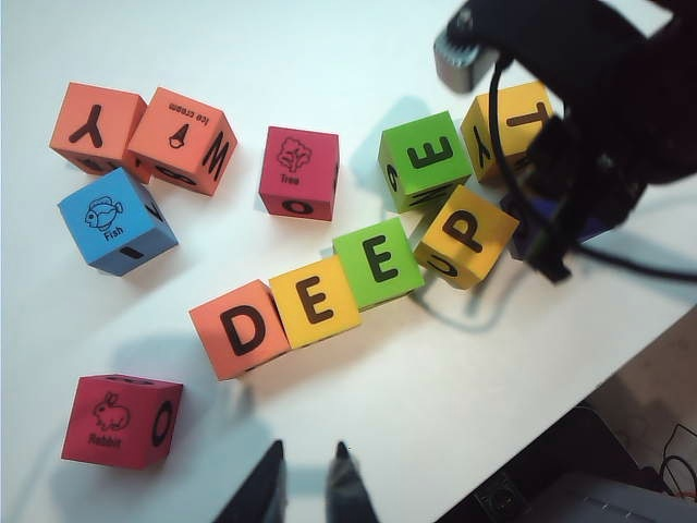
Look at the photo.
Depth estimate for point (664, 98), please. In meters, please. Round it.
Point (664, 98) sits about 0.18 m away.

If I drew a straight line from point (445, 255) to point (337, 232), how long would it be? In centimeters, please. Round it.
Estimated: 10 cm.

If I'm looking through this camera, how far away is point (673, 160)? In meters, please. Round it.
0.20 m.

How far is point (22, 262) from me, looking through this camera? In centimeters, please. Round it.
Approximately 38 cm.

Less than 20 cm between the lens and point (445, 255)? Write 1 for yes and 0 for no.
0

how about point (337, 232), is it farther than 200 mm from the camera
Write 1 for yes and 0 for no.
1

